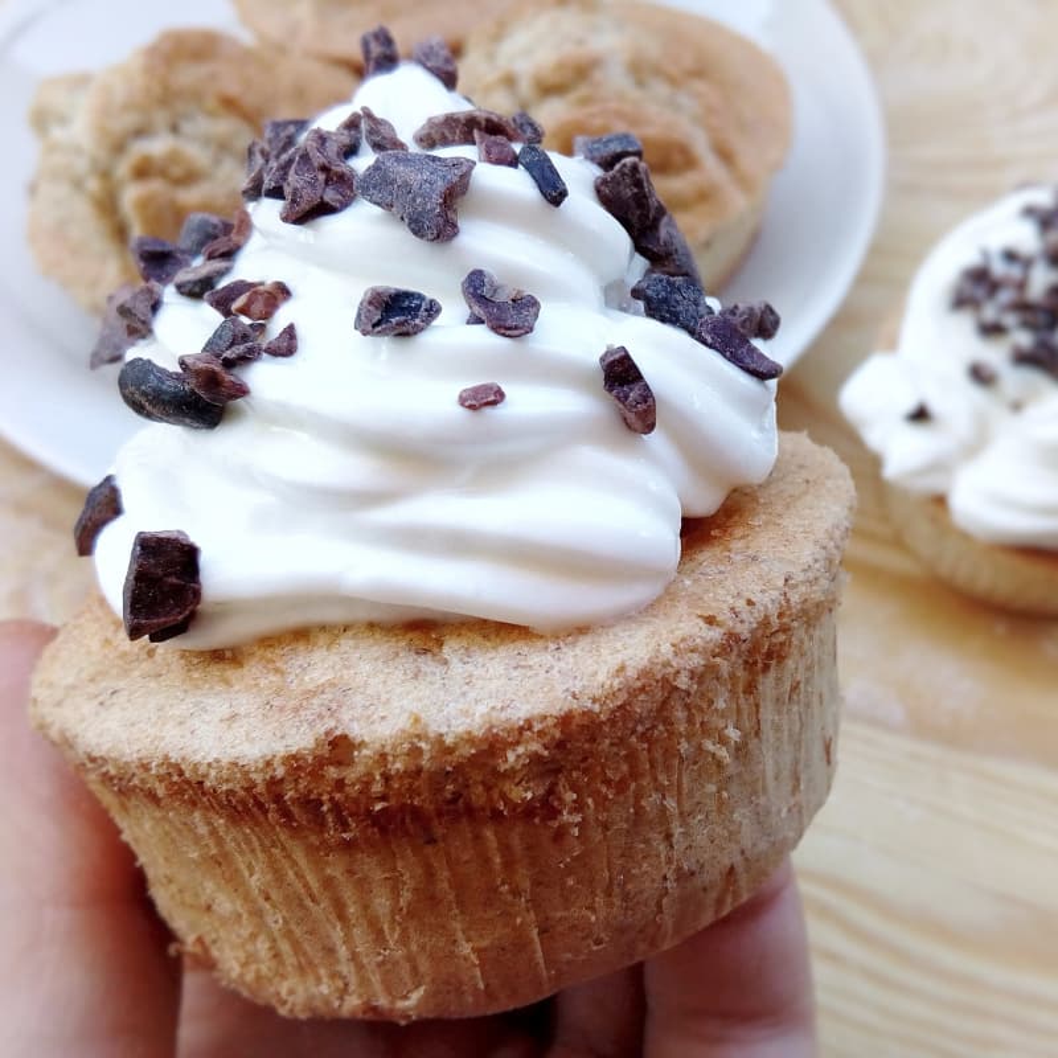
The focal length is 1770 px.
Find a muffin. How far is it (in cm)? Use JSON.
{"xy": [450, 574], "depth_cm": 14.5}
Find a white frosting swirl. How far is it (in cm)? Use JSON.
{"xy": [402, 435], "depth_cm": 14.5}
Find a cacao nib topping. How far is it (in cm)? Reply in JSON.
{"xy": [646, 217], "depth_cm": 16.3}
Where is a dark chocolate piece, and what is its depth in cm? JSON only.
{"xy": [418, 191], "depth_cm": 14.9}
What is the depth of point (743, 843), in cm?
16.1
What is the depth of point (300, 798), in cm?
14.5
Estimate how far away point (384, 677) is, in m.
0.15
